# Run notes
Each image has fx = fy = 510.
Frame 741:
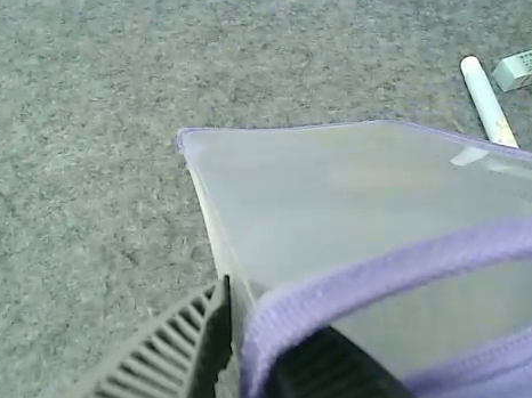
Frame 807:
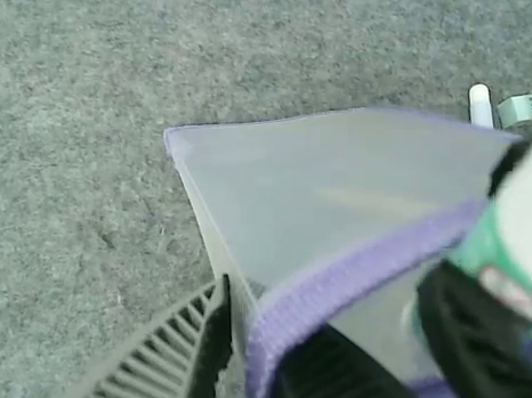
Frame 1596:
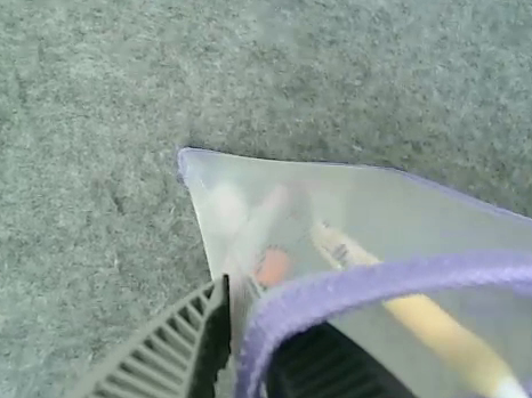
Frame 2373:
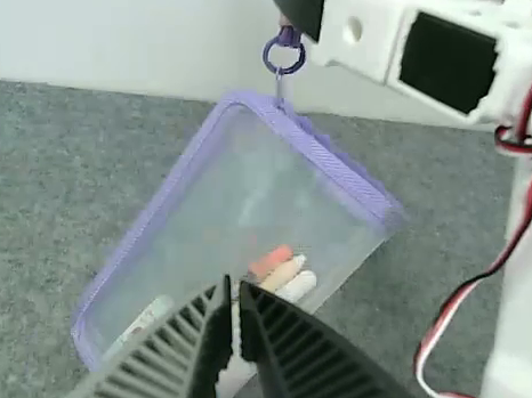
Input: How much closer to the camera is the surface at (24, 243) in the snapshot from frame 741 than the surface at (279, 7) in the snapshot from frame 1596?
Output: 0.046 m
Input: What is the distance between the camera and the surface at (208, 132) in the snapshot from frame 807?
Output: 0.293 m
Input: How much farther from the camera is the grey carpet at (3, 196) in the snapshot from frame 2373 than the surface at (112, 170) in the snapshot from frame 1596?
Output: 0.127 m
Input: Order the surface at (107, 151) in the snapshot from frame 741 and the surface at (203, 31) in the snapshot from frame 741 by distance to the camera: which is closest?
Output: The surface at (107, 151) in the snapshot from frame 741
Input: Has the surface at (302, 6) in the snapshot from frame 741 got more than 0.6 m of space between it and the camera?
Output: Nope
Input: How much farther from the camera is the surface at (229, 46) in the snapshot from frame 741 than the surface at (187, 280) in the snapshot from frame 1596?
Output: 0.057 m
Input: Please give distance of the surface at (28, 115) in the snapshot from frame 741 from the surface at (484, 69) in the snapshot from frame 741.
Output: 0.285 m
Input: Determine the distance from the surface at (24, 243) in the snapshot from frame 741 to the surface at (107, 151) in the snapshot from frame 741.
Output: 0.067 m
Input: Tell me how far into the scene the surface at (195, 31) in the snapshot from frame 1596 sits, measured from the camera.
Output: 0.304 m
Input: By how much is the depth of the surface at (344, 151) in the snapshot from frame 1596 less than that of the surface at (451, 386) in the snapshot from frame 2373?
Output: 0.111 m
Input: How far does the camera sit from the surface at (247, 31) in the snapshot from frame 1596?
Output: 0.312 m
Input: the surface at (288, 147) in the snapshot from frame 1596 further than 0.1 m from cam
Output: Yep
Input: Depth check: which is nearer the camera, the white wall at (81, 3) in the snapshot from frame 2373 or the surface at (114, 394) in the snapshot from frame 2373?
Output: The surface at (114, 394) in the snapshot from frame 2373
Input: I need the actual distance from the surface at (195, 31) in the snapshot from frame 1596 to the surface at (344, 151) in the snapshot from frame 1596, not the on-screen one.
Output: 0.114 m
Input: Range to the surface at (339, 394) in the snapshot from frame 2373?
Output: 0.088 m
